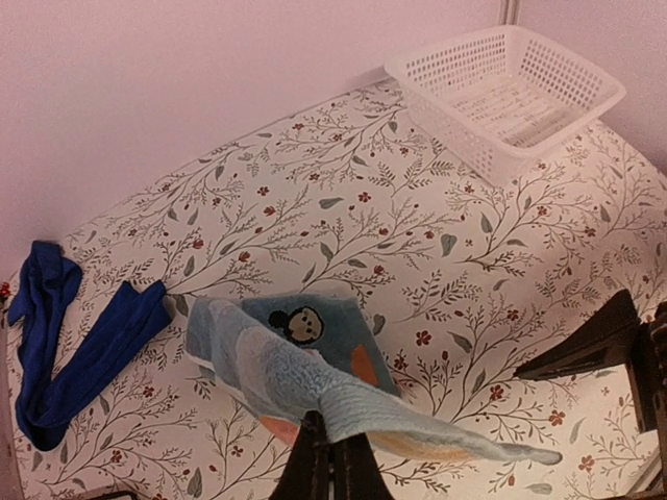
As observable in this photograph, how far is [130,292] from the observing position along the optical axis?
40.8cm

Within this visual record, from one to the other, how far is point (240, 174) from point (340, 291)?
0.818 feet

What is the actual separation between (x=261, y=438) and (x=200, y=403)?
0.251ft

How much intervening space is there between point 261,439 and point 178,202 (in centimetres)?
35.7

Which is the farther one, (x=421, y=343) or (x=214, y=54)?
(x=214, y=54)

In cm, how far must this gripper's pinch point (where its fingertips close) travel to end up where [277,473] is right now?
26.1

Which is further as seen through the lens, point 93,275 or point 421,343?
point 93,275

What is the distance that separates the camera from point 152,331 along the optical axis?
1.238 feet

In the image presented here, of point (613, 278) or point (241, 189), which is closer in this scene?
point (613, 278)

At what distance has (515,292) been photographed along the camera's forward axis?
1.184 feet

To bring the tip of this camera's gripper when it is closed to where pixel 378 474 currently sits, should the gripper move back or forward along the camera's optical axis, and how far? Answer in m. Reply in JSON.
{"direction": "back", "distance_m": 0.032}

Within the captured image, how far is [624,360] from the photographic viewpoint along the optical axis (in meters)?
0.166

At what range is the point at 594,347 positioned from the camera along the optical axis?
16.1 cm

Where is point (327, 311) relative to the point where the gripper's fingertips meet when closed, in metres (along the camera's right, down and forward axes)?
(-0.003, 0.016, 0.262)

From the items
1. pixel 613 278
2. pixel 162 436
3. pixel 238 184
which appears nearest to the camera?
pixel 162 436

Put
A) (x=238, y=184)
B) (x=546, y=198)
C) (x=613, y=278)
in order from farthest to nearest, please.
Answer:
(x=238, y=184), (x=546, y=198), (x=613, y=278)

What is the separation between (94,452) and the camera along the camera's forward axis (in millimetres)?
305

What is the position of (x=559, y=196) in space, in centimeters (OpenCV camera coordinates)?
(32.1, -6.8, 42.5)

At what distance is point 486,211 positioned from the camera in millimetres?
426

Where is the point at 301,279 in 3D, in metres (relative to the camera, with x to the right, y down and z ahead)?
(-0.032, 0.040, 0.405)

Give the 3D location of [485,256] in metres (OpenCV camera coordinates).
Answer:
(0.182, 0.014, 0.391)

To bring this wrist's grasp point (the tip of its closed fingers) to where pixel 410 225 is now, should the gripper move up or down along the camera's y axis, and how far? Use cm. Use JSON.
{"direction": "up", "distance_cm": 7.6}

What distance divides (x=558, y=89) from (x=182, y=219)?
0.678m

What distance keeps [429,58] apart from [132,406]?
0.633 m

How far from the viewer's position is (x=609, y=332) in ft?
0.471

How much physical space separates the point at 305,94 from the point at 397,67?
0.566 ft

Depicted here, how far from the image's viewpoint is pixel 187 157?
54.3cm
